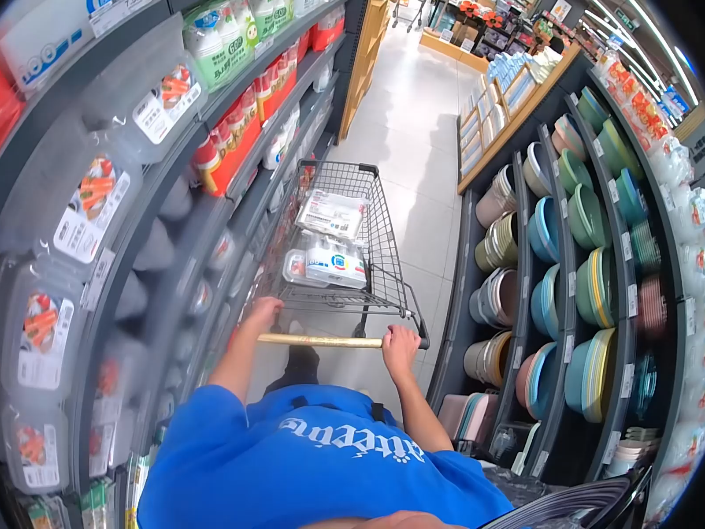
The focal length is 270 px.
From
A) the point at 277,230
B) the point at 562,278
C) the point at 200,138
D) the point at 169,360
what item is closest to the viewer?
the point at 200,138

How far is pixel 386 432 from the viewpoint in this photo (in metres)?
0.408

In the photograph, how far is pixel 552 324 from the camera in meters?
0.931

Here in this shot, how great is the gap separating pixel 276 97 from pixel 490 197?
63.32 inches

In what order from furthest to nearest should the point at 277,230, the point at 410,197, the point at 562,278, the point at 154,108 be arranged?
1. the point at 410,197
2. the point at 277,230
3. the point at 562,278
4. the point at 154,108

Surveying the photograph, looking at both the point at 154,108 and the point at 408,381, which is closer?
the point at 154,108

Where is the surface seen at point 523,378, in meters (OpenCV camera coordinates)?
(0.809, 0.510, 0.995)

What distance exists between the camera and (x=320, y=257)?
1.153 m

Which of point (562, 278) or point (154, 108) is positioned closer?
point (154, 108)

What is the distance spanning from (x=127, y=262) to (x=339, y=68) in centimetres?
164.2

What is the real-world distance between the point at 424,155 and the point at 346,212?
4.730 ft

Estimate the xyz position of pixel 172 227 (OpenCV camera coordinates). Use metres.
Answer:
(-0.484, -0.105, 0.613)

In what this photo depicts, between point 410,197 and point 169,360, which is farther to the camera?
point 410,197

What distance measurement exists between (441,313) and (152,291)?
5.869 ft

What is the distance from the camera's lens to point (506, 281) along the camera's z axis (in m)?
1.433

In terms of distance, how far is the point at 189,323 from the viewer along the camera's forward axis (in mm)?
755

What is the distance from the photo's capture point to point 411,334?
73.2 cm

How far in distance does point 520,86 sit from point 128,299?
2.279 meters

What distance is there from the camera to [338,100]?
1640mm

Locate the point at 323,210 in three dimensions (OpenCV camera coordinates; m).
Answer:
(-0.138, -0.261, 1.298)

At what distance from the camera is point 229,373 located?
0.457 m

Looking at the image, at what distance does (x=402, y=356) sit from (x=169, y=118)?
73.8 centimetres

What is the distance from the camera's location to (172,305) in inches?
26.00
